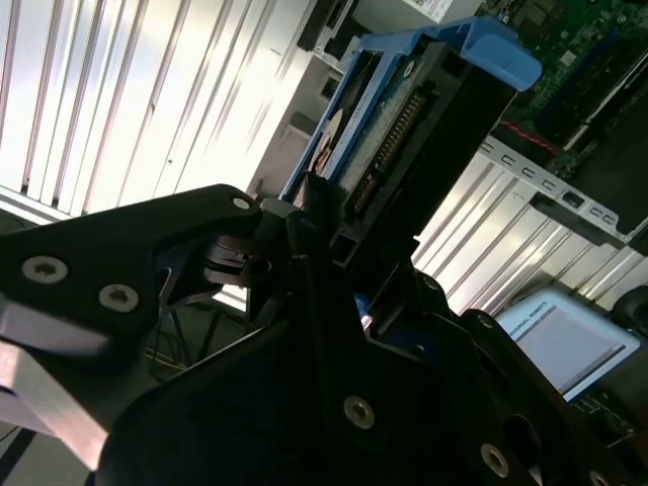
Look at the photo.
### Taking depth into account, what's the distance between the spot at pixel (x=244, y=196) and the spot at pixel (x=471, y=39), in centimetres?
about 7.2cm

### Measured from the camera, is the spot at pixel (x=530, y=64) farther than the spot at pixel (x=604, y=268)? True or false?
false

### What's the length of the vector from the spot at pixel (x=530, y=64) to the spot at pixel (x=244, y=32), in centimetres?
about 40.7cm

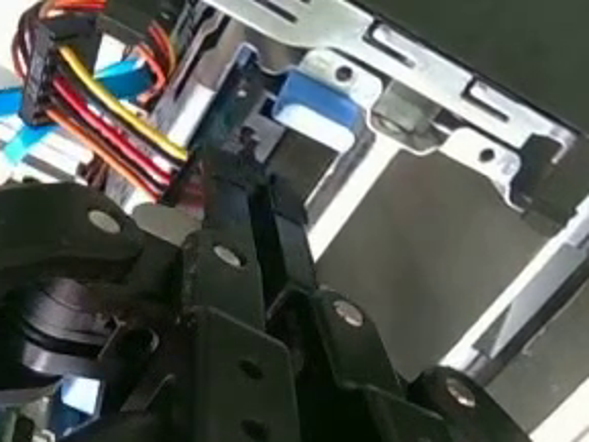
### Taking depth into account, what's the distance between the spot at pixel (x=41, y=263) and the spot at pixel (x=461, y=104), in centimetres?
about 9.4cm

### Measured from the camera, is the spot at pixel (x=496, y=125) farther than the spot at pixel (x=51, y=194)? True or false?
true

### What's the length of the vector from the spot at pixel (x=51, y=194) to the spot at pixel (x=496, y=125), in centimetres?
about 9.2cm

